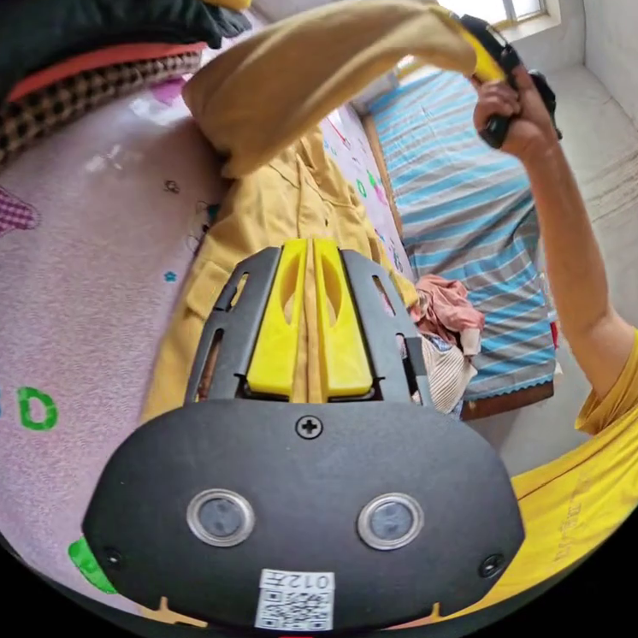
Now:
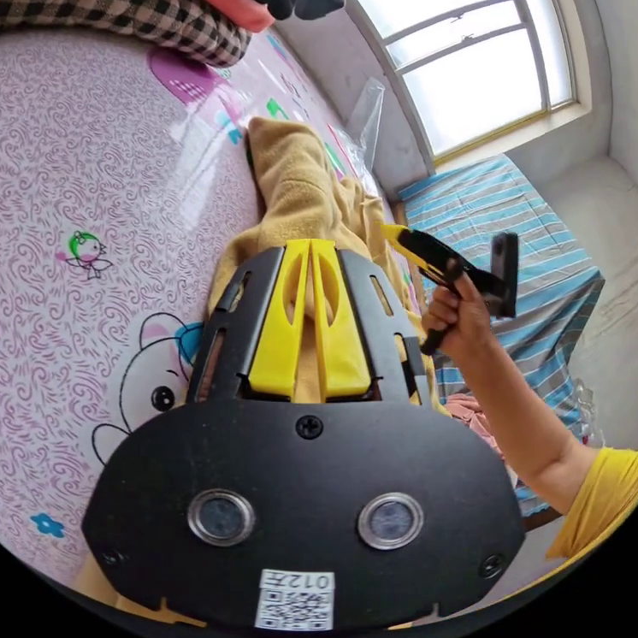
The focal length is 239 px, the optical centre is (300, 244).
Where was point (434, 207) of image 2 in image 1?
[400, 118]
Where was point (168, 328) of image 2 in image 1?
[201, 205]
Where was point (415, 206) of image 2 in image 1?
[383, 119]
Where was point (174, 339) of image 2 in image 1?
[204, 209]
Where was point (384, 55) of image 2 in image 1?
out of view
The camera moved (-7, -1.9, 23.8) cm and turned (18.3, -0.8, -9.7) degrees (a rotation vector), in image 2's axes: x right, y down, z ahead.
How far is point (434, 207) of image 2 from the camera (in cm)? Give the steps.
In image 1: (400, 118)
Lens distortion: too large to triangulate
Depth by eye ≈ 153.3 cm
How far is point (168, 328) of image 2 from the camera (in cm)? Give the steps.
In image 1: (201, 205)
Lens distortion: too large to triangulate
Depth by eye ≈ 11.9 cm
